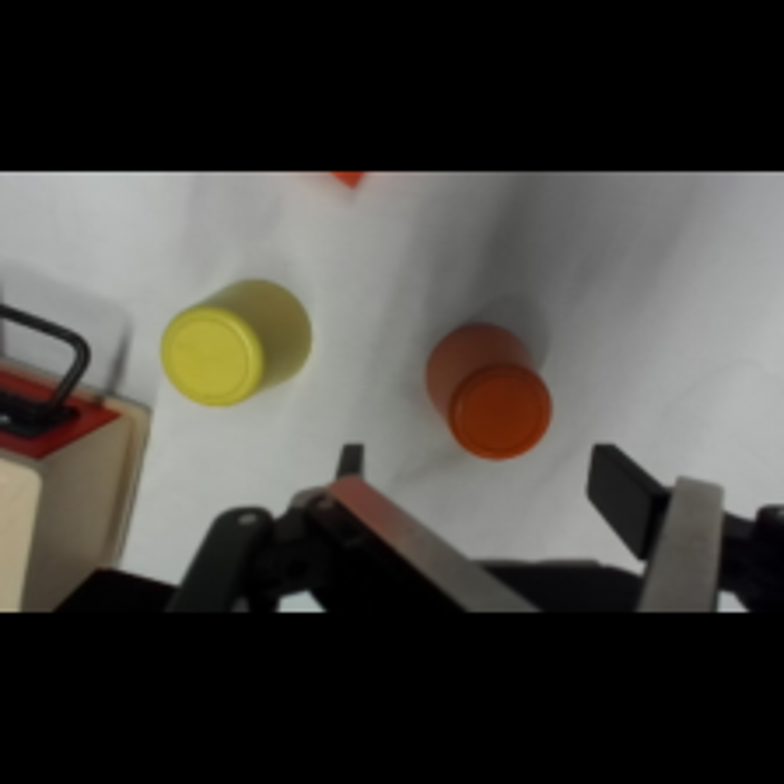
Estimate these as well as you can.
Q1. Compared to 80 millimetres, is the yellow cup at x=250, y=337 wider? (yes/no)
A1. no

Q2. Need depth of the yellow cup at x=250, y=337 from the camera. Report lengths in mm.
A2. approx. 229 millimetres

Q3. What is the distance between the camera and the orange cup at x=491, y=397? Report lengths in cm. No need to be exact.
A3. approx. 23 centimetres

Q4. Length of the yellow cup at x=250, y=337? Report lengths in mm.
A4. approx. 93 millimetres

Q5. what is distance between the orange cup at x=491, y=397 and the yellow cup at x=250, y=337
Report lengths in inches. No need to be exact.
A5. approx. 5 inches

